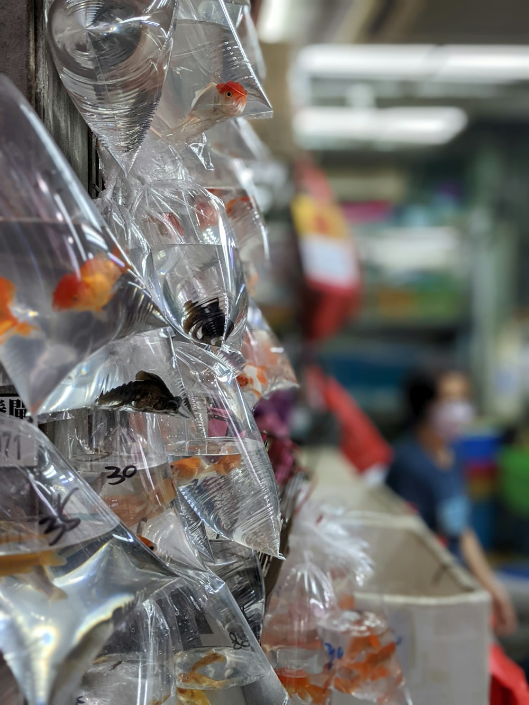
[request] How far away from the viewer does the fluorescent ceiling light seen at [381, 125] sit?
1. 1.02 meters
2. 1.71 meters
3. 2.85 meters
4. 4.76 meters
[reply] 4.
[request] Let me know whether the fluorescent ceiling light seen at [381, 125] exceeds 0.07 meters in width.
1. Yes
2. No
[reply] 1.
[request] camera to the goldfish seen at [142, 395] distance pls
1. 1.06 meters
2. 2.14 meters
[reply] 1.
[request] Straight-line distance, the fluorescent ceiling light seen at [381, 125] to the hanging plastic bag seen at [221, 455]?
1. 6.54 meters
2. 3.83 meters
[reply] 2.
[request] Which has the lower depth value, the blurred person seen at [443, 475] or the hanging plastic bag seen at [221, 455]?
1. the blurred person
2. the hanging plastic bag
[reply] 2.
